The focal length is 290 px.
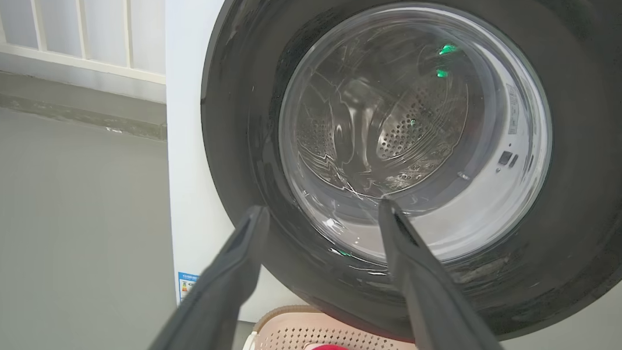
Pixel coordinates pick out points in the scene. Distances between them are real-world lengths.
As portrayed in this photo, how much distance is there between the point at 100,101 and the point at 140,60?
0.792ft

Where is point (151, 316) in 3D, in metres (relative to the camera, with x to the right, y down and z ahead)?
(-0.294, 0.262, 0.553)

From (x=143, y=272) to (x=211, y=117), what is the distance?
0.471 metres

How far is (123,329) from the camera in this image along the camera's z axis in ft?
1.723

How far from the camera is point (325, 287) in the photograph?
1.254 feet

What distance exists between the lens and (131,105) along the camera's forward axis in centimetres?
107.6

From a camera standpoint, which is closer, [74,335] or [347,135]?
[347,135]

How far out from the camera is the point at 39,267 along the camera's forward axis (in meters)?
0.592

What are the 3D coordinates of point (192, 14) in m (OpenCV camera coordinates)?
(-0.127, -0.172, 0.301)

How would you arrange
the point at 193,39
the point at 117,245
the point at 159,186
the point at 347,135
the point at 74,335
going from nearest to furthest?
1. the point at 193,39
2. the point at 347,135
3. the point at 74,335
4. the point at 117,245
5. the point at 159,186

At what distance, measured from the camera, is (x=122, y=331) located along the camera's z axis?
522 millimetres

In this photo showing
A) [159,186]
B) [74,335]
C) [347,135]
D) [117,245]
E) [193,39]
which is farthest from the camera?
[159,186]

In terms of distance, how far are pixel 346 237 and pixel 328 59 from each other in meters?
0.250

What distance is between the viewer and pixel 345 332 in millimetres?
497

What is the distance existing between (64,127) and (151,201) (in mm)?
582

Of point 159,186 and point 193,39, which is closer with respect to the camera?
point 193,39

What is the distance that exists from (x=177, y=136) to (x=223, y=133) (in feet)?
0.262

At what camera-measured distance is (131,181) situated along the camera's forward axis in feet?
2.888

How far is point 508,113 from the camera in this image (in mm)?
348

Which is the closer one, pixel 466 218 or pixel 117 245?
pixel 466 218

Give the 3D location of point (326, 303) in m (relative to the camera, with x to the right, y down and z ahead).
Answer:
(0.021, 0.166, 0.375)

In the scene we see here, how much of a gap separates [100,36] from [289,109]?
3.108 feet

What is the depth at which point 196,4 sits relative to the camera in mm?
295
